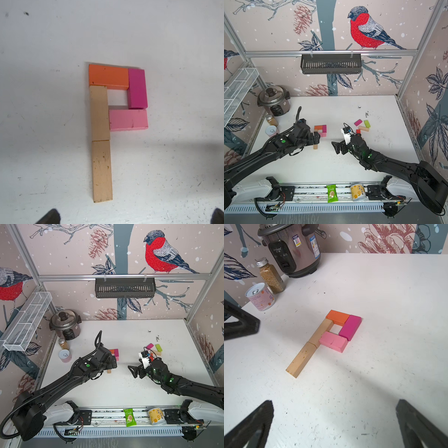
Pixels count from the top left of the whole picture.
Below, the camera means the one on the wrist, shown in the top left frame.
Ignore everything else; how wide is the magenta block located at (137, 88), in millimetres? 31 millimetres
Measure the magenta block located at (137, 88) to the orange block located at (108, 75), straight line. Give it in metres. 0.048 metres
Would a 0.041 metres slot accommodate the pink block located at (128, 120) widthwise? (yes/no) yes
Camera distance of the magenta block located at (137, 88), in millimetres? 245 millimetres
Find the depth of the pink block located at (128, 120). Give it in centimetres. 23.2 centimetres
